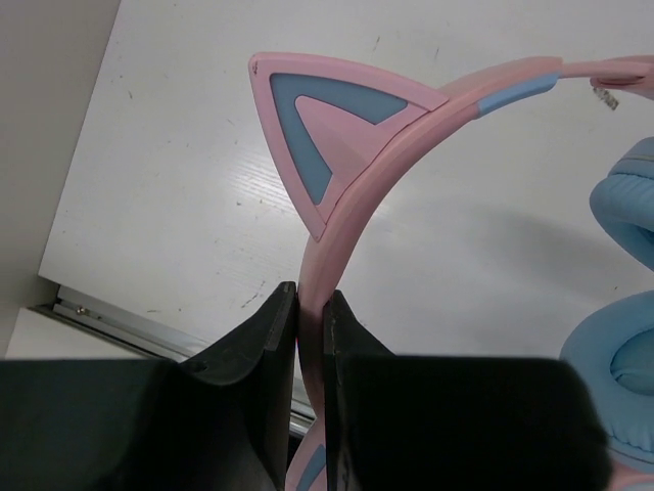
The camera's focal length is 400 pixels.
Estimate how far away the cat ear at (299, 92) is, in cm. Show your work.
Actual span: about 4.4 cm
Opposite edges: (258, 54), (372, 160)
Apparent span = sqrt((372 - 258)^2 + (160 - 54)^2) = 156 px
Distance from the camera = focal length * actual span / apparent span = 400 * 4.4 / 156 = 11.3 cm
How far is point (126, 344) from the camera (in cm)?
47.2
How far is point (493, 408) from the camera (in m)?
0.031
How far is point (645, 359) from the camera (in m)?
0.168
